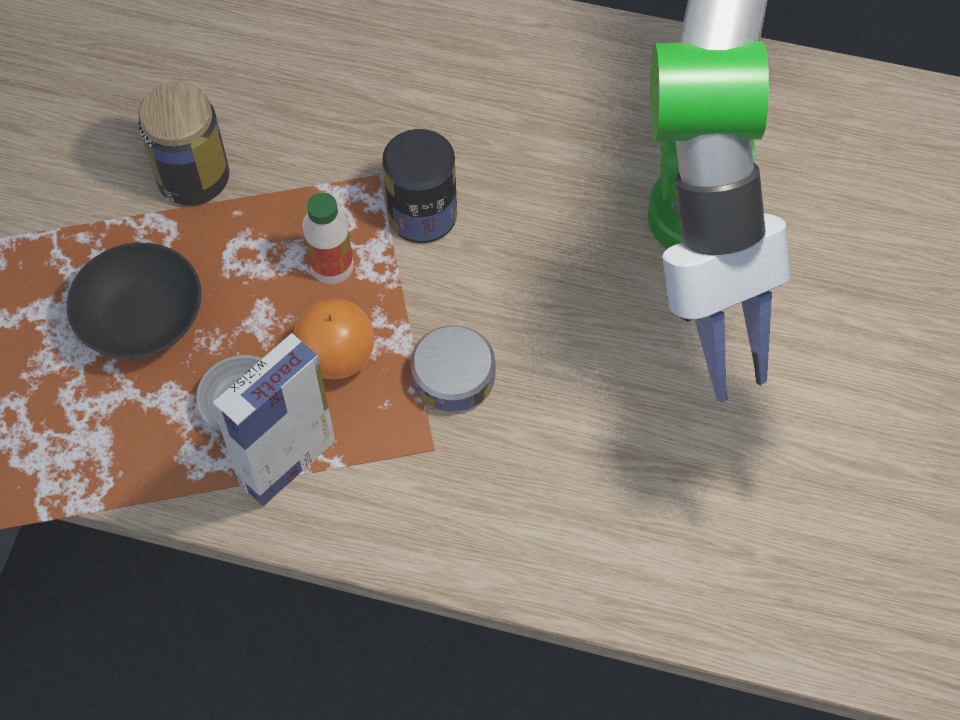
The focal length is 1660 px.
[request] Taking depth into account, what's the distance between the can at pixel (420, 185) and the spot at pixel (701, 325) (centimetres)? Leave out the unit.
[reply] 38
[request] At what distance from the camera does the can at pixel (420, 185) appear (centimetres)? Leave out the unit.
[reply] 167
[request] What's the depth of the bowl at pixel (134, 300) in this frame (centimetres)? Leave out the unit.
[reply] 173
[request] What's the as-the-crow-flies distance from the bowl at pixel (134, 300) to the box at pixel (275, 419) (centimetres)? Leave out the unit.
[reply] 30
